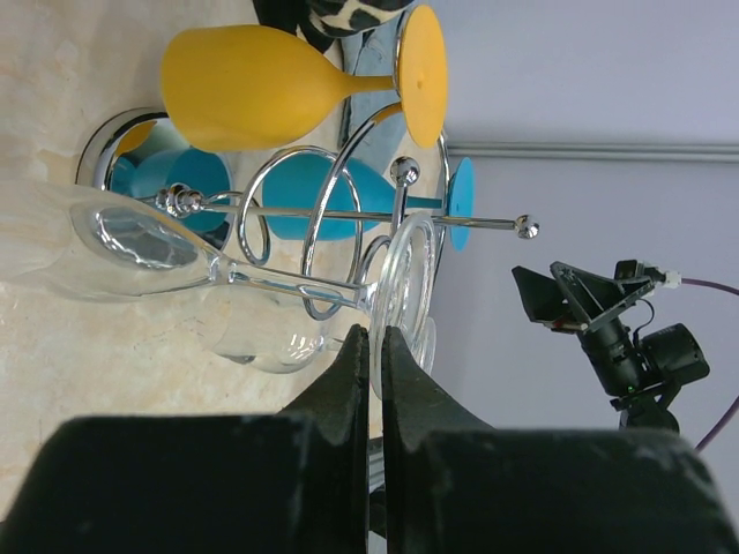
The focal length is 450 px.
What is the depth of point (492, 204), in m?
1.06
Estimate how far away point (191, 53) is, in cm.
27.7
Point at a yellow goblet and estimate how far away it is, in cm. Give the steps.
Position in the image: (245, 87)
Edges: (162, 81), (446, 76)
Size in the image = √((446 − 162)² + (81 − 76)²) = 284 px
Physical size ≈ 17.9 cm
Depth = focal length × physical size / size in the image = 450 × 17.9 / 284 = 28.4 cm
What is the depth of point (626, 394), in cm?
55.3
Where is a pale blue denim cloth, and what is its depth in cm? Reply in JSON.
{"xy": [371, 49], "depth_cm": 62.0}
